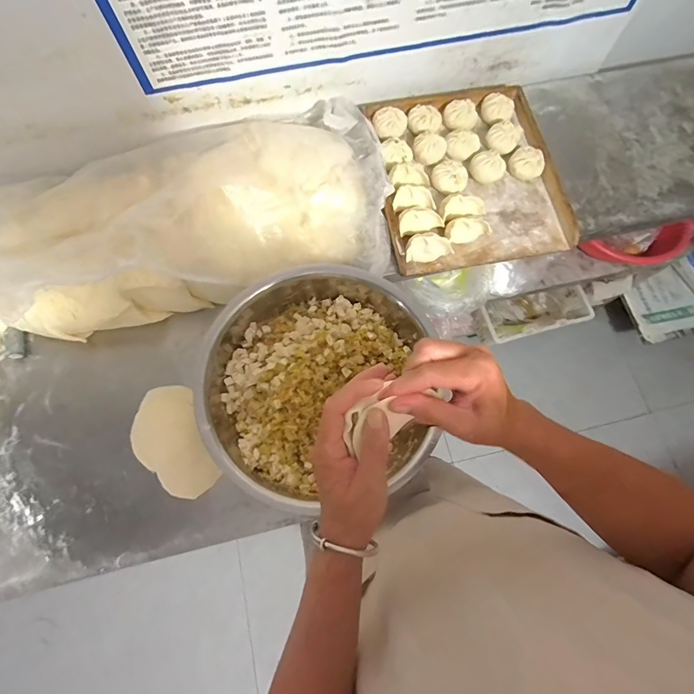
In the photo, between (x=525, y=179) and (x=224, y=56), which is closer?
(x=224, y=56)

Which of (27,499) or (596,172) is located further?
(596,172)

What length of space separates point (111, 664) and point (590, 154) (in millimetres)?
1993

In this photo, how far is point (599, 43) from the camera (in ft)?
2.853

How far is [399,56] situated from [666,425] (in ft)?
5.834

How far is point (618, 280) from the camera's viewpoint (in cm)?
134.4

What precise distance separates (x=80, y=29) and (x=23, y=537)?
827 millimetres

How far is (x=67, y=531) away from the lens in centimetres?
62.5

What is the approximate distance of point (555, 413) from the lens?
1.933m

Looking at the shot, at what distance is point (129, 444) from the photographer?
2.229 feet

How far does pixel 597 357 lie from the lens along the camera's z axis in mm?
1741

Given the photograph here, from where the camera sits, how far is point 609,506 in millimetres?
317

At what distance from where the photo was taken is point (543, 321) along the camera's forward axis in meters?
1.375

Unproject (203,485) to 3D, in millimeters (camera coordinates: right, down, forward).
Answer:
(-245, 237, 647)

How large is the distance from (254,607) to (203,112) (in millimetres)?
1455

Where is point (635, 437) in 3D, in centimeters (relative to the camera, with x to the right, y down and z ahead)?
(126.1, 39.3, 164.7)

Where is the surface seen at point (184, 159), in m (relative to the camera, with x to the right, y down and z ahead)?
(-0.316, -0.365, 0.734)

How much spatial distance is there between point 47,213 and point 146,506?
527 millimetres

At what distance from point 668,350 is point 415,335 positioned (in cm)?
160.4

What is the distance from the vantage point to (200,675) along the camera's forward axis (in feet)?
4.135

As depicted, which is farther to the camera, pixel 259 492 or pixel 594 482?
pixel 259 492

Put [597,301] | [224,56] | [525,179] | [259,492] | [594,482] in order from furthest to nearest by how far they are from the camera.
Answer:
[597,301], [525,179], [224,56], [259,492], [594,482]

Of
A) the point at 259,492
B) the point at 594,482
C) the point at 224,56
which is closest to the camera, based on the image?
the point at 594,482
